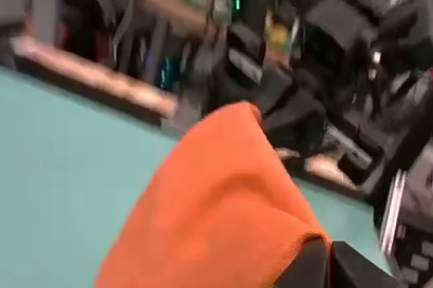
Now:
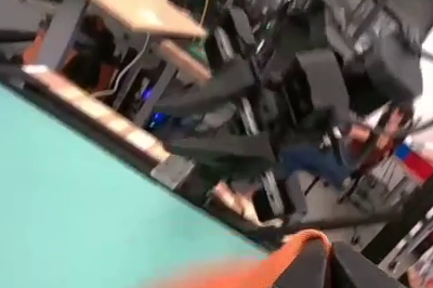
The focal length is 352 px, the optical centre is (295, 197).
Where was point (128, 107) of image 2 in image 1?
[133, 73]
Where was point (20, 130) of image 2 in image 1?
[26, 107]
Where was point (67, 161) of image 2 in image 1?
[79, 129]
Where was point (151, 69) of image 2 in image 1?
[147, 27]
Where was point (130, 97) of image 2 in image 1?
[132, 62]
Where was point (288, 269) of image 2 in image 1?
on the gripper
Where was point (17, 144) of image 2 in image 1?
[27, 120]
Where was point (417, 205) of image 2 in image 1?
out of view
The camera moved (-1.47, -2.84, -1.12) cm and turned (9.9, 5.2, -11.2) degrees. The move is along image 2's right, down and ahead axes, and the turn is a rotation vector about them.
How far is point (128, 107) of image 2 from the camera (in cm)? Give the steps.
Same point in image 1: (133, 73)
Lens distortion: small
Without the rotation = (133, 73) rotated by (-9.9, -5.2, 11.2) degrees = (124, 103)
Shift in x = 124 - 128 = -4 px, too small to triangulate
Depth by eye ≈ 208.0 cm
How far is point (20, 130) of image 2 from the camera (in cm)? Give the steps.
Same point in image 1: (26, 107)
Lens distortion: too large to triangulate
Depth by eye ≈ 52.5 cm
